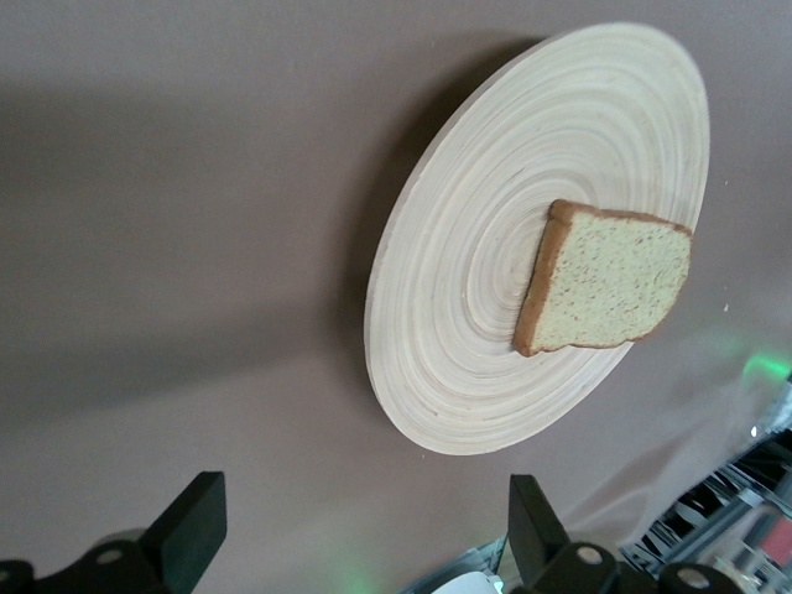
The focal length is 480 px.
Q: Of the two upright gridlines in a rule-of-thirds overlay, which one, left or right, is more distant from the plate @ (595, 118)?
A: left
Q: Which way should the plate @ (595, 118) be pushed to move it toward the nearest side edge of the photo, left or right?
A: right
